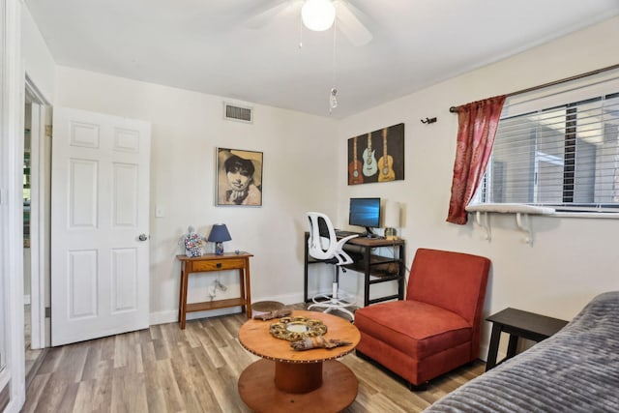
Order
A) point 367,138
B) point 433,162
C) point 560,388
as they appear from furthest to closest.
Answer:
1. point 367,138
2. point 433,162
3. point 560,388

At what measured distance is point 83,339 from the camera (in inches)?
105

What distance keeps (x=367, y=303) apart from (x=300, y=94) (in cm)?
225

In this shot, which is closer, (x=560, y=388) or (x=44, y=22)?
(x=560, y=388)

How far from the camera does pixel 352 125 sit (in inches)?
159

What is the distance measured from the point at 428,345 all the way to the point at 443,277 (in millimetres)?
701

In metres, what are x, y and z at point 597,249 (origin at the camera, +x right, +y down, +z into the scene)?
(1.78, 0.26, 1.91)

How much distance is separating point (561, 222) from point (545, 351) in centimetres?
137

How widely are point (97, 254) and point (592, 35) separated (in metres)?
4.05

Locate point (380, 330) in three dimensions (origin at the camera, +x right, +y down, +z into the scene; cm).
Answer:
(51, 89, 222)

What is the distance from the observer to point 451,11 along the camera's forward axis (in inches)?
73.1

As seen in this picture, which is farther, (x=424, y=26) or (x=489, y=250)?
(x=489, y=250)

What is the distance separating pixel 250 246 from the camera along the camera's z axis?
11.8 ft

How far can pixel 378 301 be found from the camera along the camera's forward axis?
10.2 feet

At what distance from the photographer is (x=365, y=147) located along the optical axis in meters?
3.78

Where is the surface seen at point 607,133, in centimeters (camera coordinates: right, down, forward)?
(187, -45, 193)

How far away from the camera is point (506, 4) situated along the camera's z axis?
1780 millimetres

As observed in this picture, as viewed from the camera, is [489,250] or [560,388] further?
[489,250]

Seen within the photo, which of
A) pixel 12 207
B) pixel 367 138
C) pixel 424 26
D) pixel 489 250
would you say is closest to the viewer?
pixel 12 207

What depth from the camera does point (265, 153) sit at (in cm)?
370

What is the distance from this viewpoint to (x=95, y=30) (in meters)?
2.16

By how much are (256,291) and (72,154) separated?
7.46ft

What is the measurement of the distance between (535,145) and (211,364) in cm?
294
